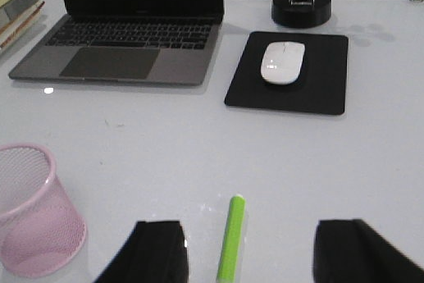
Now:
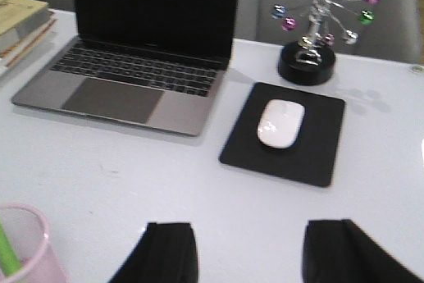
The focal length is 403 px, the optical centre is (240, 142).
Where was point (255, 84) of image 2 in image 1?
[252, 33]
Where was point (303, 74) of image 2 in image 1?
[299, 18]
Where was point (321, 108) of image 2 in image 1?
[323, 46]
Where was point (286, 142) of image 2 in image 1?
[292, 77]
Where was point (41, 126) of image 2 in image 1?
[41, 96]
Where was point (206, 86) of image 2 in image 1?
[202, 40]
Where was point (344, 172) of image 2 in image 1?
[354, 99]
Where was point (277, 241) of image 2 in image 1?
[295, 167]
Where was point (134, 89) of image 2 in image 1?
[129, 52]
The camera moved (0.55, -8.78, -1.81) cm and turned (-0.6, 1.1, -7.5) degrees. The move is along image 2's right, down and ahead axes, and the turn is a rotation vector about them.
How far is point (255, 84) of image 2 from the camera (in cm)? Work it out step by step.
Match in image 1: (252, 33)
Lens distortion: small
Corrected for the turn = (252, 33) rotated by (0.6, -1.1, 7.5) degrees = (259, 31)
Parallax in y = 31 - 84 = -53 px
Pixels from centre = 31 - 142 = -111 px
Depth = (focal length × move down - pixels from centre × move ahead) / parallax = (403 × (-8.78) - (-111) × (-1.81)) / (-53) = (-3538.34 - 200.91) / (-53) = -3739.25 / (-53) = 70.6 cm
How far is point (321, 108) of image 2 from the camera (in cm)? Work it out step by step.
Match in image 1: (323, 46)
Lens distortion: small
Corrected for the turn = (323, 46) rotated by (0.6, -1.1, 7.5) degrees = (327, 53)
Parallax in y = 53 - 108 = -55 px
Pixels from centre = 53 - 142 = -89 px
Depth = (focal length × move down - pixels from centre × move ahead) / parallax = (403 × (-8.78) - (-89) × (-1.81)) / (-55) = (-3538.34 - 161.09) / (-55) = -3699.43 / (-55) = 67.3 cm
